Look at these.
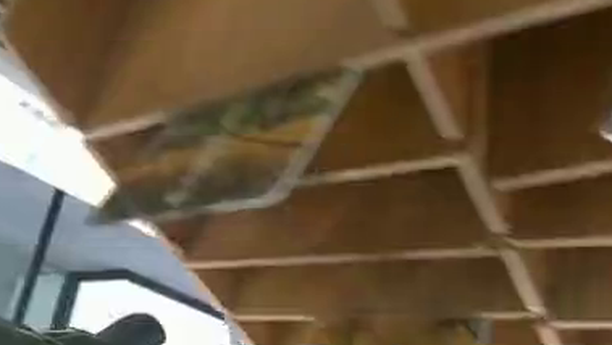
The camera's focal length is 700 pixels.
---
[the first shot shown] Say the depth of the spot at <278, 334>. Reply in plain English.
Estimated at 22.9 centimetres.
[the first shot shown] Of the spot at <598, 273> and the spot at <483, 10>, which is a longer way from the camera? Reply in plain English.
The spot at <598, 273> is more distant.
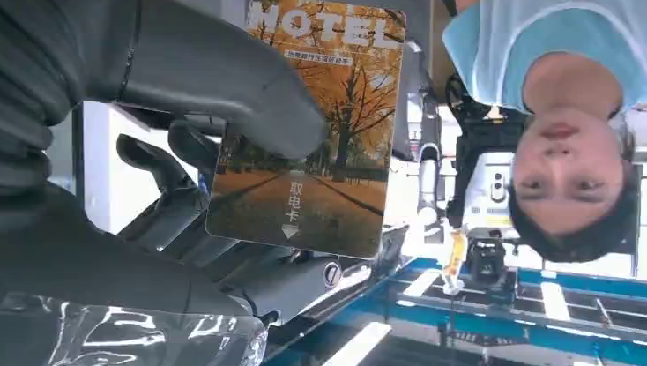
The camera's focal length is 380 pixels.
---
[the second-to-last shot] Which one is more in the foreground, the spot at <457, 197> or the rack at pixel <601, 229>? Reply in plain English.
The rack at pixel <601, 229> is nearer the lens.
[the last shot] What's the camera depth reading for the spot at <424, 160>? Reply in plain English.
Looks like 187.5 centimetres.
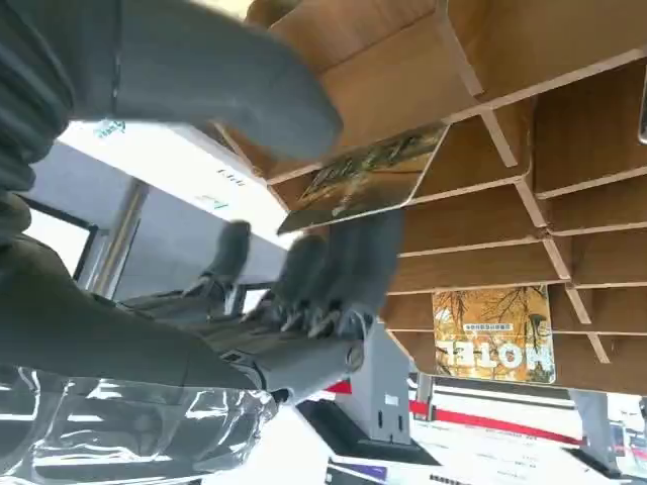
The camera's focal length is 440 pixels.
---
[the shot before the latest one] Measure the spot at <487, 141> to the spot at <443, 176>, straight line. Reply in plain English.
Roughly 26.4 centimetres in a straight line.
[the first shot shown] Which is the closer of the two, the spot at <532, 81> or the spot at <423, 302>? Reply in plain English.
Pretty sure it's the spot at <532, 81>.
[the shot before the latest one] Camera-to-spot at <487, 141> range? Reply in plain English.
The camera is 180.6 centimetres from the spot at <487, 141>.
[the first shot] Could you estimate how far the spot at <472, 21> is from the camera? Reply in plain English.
About 12.1 centimetres.
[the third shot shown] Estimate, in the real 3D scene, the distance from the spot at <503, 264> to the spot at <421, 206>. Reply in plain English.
Close to 4.1 centimetres.
